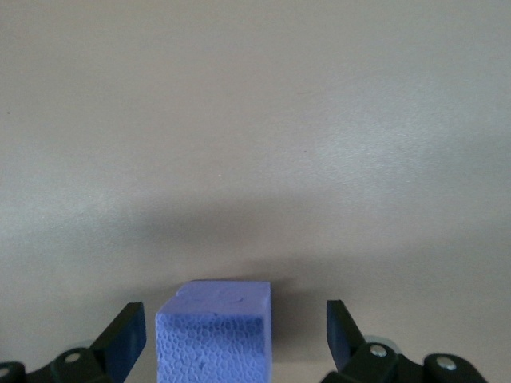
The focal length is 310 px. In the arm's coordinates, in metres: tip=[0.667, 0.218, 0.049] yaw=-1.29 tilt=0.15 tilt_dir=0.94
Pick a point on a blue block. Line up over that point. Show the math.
Blue block: pixel (213, 329)
Spot straight below the gripper: (237, 305)
Error right in the image ~ -0.009 m
Error up in the image ~ -0.007 m
Image right, in the arm's axes = (cos(yaw), sin(yaw)) = (cos(-1.29), sin(-1.29)) = (0.277, -0.961)
Image up, in the arm's axes = (-sin(yaw), cos(yaw)) = (0.961, 0.277)
Move = error right * image right + error up * image up = -0.009 * (0.277, -0.961) + (-0.007) * (0.961, 0.277) = (-0.009, 0.007) m
Target = tip + move = (0.667, 0.218) + (-0.009, 0.007) = (0.658, 0.225) m
Distance to move = sqrt((-0.009)**2 + 0.007**2) = 0.011 m
Lined up to begin with (within 0.02 m)? 0.011 < 0.02, so yes
